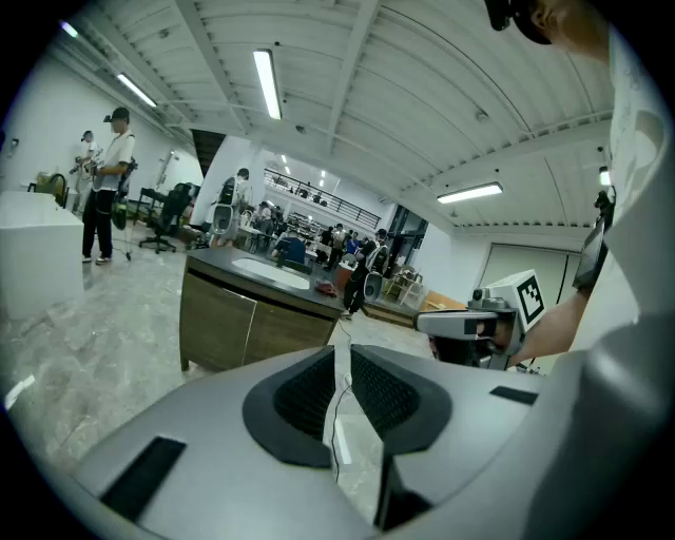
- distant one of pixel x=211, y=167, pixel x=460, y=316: pixel x=211, y=167
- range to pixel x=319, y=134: 2.4 m
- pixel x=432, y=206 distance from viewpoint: 3.4 m
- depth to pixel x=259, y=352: 0.7 m
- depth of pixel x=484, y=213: 2.6 m
